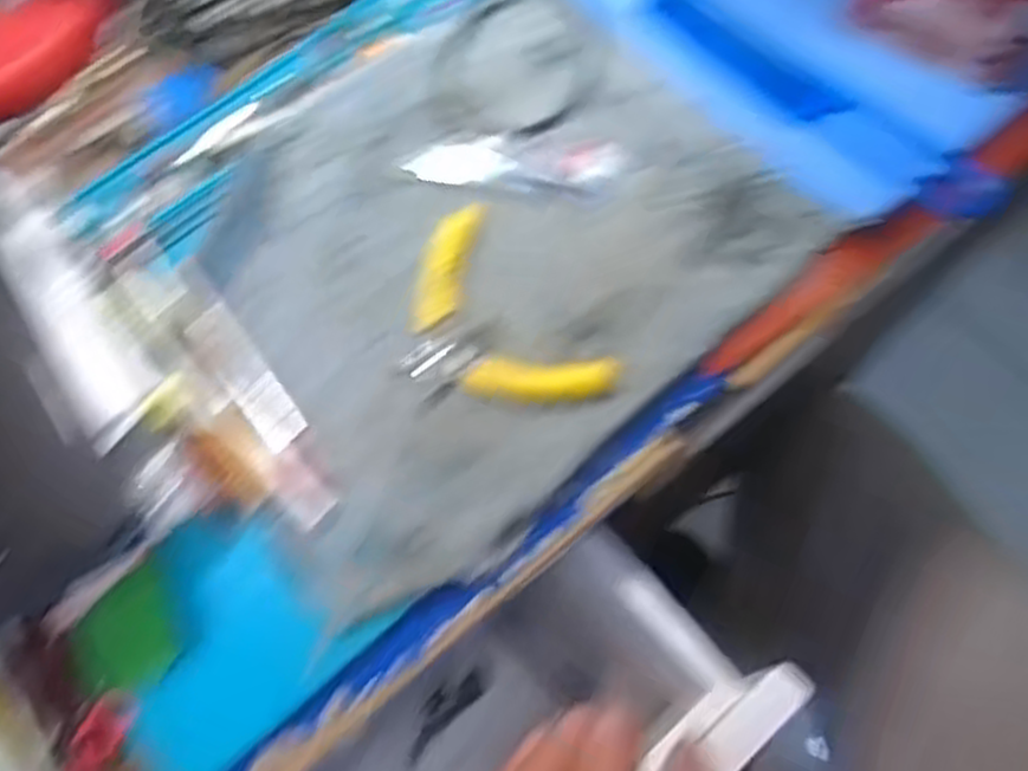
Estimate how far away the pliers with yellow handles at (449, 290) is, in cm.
39.5
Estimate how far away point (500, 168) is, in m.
0.428
